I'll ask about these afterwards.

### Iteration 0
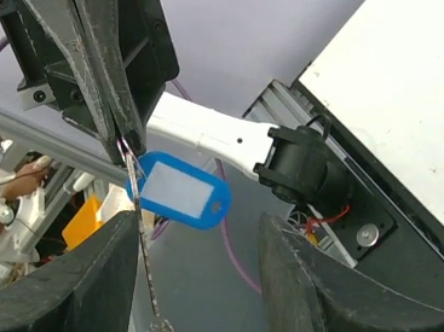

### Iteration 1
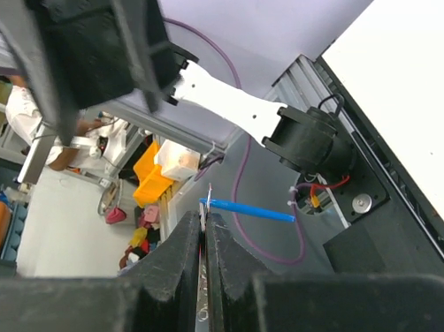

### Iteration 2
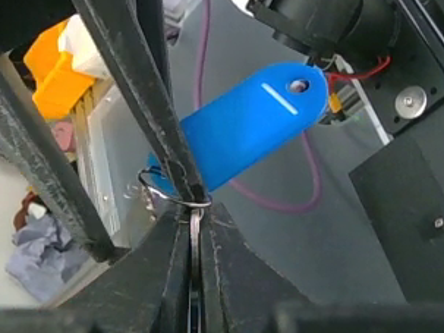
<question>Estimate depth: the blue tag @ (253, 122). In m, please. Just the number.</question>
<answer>0.14</answer>
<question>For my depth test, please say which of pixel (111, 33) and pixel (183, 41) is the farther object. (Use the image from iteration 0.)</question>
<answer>pixel (183, 41)</answer>
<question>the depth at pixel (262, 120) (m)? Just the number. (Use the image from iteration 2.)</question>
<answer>0.14</answer>
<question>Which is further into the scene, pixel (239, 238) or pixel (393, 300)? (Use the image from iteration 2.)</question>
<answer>pixel (393, 300)</answer>
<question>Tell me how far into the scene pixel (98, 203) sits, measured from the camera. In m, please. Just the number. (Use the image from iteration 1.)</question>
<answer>2.81</answer>
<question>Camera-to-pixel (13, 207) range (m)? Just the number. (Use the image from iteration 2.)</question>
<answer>2.62</answer>
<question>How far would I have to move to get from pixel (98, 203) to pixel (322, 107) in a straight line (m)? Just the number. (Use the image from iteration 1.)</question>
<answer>2.51</answer>
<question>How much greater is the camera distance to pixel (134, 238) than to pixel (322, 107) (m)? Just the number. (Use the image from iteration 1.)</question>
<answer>1.96</answer>
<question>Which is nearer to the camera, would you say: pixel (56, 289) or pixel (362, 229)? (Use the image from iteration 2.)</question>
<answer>pixel (362, 229)</answer>
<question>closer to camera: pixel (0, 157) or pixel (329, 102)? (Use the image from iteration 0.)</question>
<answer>pixel (329, 102)</answer>
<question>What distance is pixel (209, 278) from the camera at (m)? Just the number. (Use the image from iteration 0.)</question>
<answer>0.79</answer>
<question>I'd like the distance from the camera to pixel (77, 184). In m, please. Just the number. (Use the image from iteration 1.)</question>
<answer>2.82</answer>
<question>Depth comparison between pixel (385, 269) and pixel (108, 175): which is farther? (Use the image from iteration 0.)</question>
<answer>pixel (108, 175)</answer>
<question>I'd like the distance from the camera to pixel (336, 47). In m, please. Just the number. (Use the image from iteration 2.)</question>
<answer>0.48</answer>
